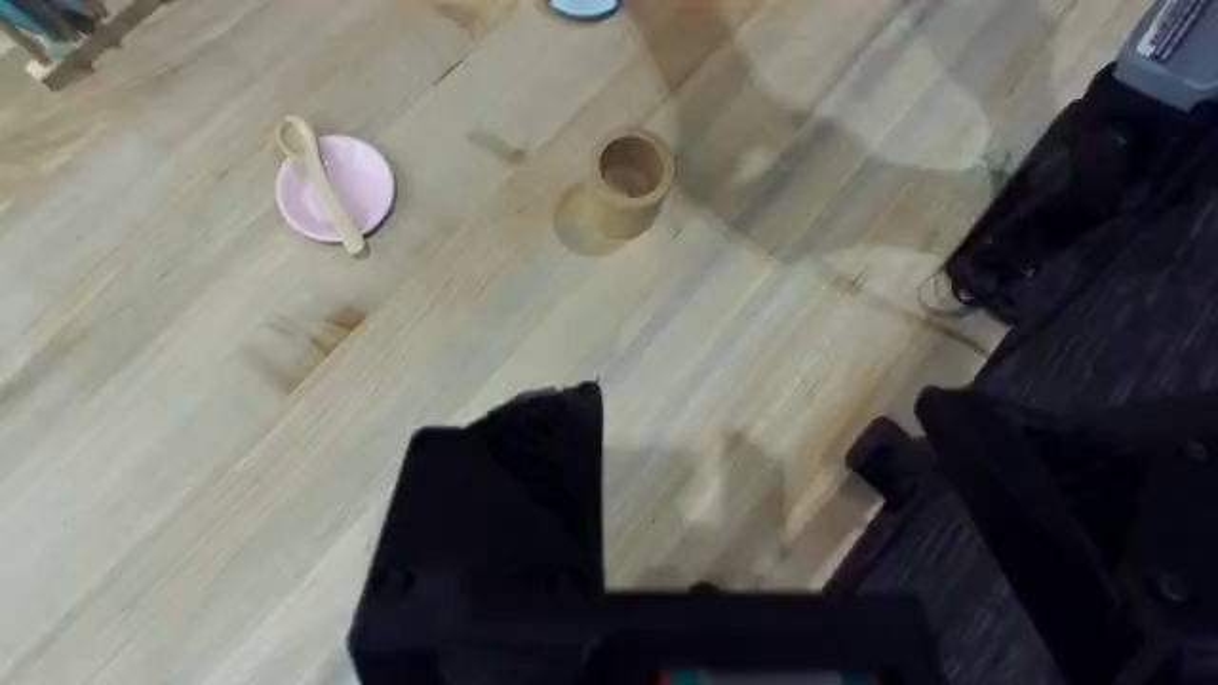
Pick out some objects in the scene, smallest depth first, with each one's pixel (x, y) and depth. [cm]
1. pink plate: [364, 181]; 49.1 cm
2. wooden spoon: [297, 139]; 49.3 cm
3. wooden cup: [630, 174]; 49.6 cm

